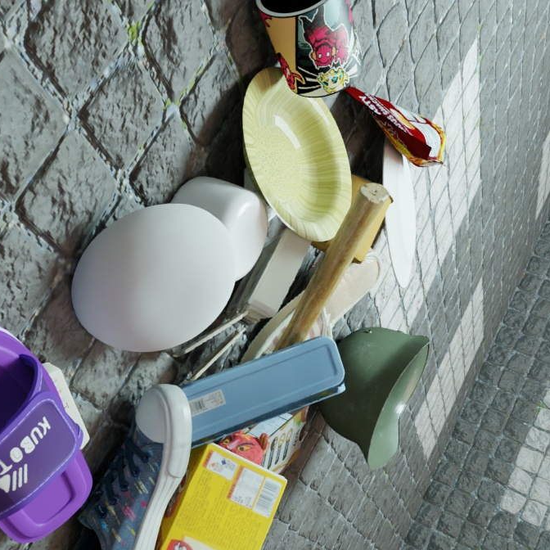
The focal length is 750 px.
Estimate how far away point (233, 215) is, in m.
0.69
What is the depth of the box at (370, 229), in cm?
108.9
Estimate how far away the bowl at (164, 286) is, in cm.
64.5
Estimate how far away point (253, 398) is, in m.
0.83
